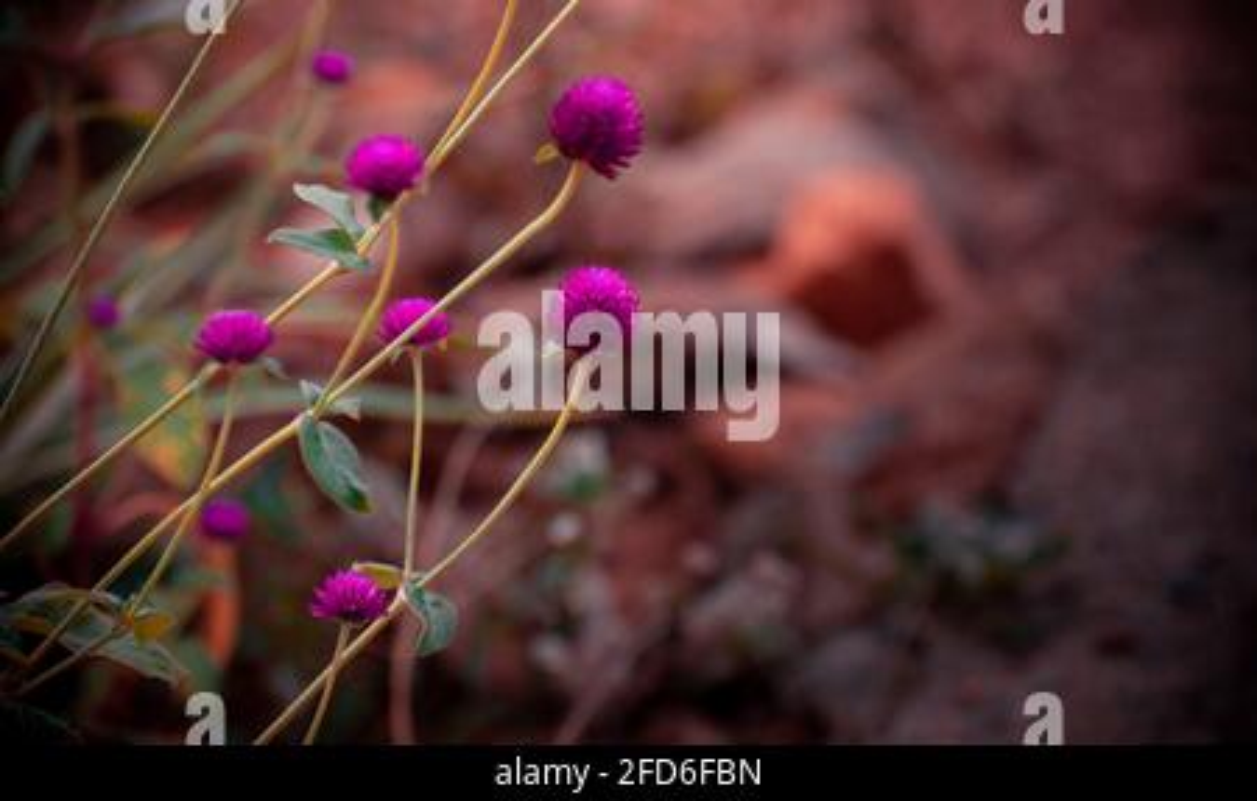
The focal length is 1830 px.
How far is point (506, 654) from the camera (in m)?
0.682
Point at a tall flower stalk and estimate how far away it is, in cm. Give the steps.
Position in the image: (328, 403)
Edge pixels: (26, 660), (579, 180)
Span in pixels = sqrt((579 - 26)^2 + (660 - 180)^2) = 732 px
Physical span ≈ 15.6 cm
Depth = focal length * physical span / span in pixels = 1830 * 15.6 / 732 = 39.0 cm
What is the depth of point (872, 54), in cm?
102.9
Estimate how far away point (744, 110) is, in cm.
103.1
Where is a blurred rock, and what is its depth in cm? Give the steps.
Position in the image: (864, 258)
Edge pixels: (783, 221), (973, 302)
Span in pixels = sqrt((973 - 783)^2 + (302 - 221)^2) = 207 px
Physical span ≈ 9.8 cm
Depth = focal length * physical span / span in pixels = 1830 * 9.8 / 207 = 86.6 cm
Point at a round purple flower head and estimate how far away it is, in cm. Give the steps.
Position in the image: (599, 124)
Edge pixels: (574, 85), (624, 168)
Span in pixels = sqrt((624 - 574)^2 + (168 - 85)^2) = 97 px
Physical span ≈ 2.0 cm
Depth = focal length * physical span / span in pixels = 1830 * 2.0 / 97 = 37.7 cm
